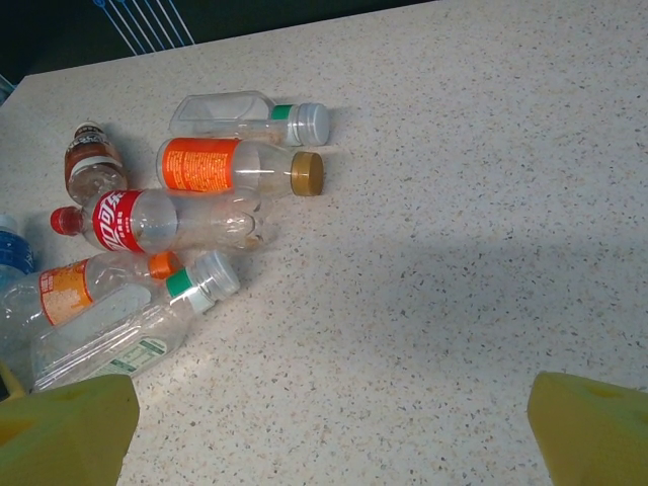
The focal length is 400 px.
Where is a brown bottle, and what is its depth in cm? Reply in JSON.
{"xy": [95, 172], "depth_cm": 40.7}
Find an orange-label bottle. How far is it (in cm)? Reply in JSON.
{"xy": [194, 164], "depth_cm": 36.5}
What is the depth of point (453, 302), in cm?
29.3
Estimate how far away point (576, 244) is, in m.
0.289
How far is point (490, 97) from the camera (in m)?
0.384
